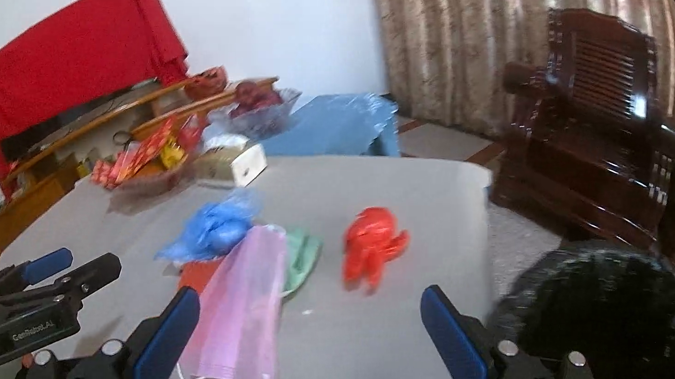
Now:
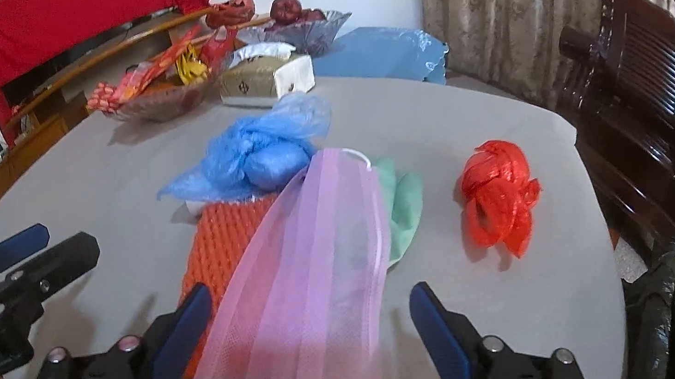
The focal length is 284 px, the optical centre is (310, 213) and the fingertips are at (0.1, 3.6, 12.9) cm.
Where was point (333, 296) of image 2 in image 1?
[247, 310]
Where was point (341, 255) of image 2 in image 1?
[254, 289]
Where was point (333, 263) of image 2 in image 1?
[249, 292]
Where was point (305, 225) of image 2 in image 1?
[237, 273]
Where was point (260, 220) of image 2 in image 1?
[214, 272]
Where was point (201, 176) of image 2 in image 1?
[182, 244]
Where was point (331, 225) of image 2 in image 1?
[249, 274]
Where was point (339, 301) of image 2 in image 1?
[250, 313]
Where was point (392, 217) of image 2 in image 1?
[293, 265]
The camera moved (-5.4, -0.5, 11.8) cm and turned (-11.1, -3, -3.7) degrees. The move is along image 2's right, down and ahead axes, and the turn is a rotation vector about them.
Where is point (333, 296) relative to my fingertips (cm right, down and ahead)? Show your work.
Match in image 1: (247, 310)
Lens distortion: too large to triangulate
Depth by eye ≈ 12.0 cm
Right of the camera = (x - centre x) × depth / focal length = (333 - 310) × 12.0 / 284 = 1.0 cm
Down from the camera = (y - centre y) × depth / focal length = (296 - 213) × 12.0 / 284 = 3.5 cm
Offset = (right, down, depth) - fingertips = (1.0, 3.5, 12.0) - (0.1, 3.6, 12.9) = (0.9, -0.1, -0.9) cm
If I closed now, would that point be between the fingertips? yes
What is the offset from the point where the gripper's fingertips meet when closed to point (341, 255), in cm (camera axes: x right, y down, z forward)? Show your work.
Match in image 1: (254, 289)
Lens distortion: small
Without the rotation = (254, 289) rotated by (11.1, 3, 3.7) degrees = (268, 229)
Shift in x = 268 - 341 = -73 px
Pixels from centre = 268 - 310 = -42 px
Depth = (focal length × move right - pixels from centre × move ahead) / shift = (284 × (-5.4) - (-42) × 11.8) / (-73) = (-1533.6 - (-495.6)) / (-73) = -1038 / (-73) = 14.2 cm
Right of the camera = (x - centre x) × depth / focal length = (341 - 310) × 14.2 / 284 = 1.6 cm
Down from the camera = (y - centre y) × depth / focal length = (255 - 213) × 14.2 / 284 = 2.1 cm
Offset = (right, down, depth) - fingertips = (1.6, 2.1, 14.2) - (0.1, 3.6, 12.9) = (1.5, -1.5, 1.3) cm
If I closed now, would that point be between the fingertips? no
